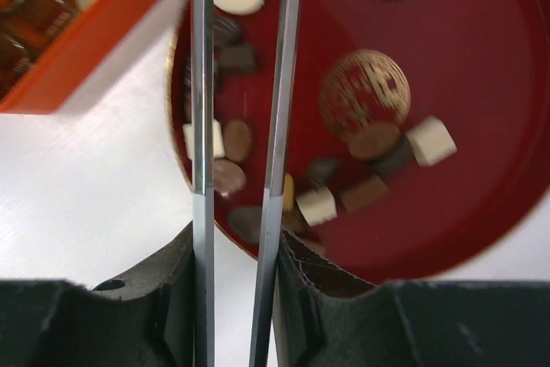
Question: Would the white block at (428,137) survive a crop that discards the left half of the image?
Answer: yes

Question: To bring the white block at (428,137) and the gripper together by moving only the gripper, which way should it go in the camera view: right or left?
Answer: right

